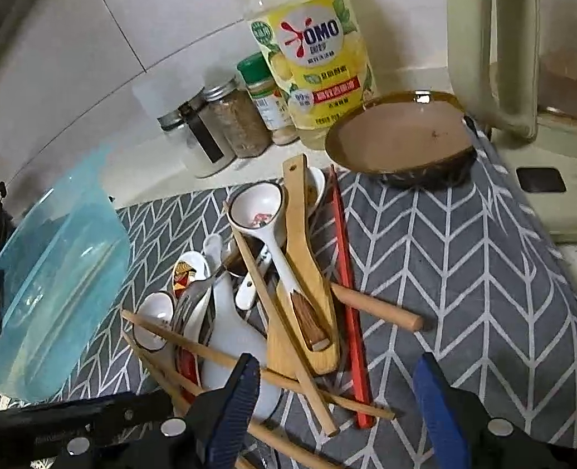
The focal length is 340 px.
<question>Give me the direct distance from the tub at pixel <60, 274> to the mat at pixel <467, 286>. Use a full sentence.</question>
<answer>A string stretched from the tub at pixel <60, 274> to the mat at pixel <467, 286> would measure 13.0 inches.</answer>
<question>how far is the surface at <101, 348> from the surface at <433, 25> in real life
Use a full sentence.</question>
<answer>Taking depth into account, the surface at <433, 25> and the surface at <101, 348> are 18.5 inches apart.</answer>
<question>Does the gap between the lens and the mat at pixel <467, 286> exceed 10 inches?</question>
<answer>nope</answer>
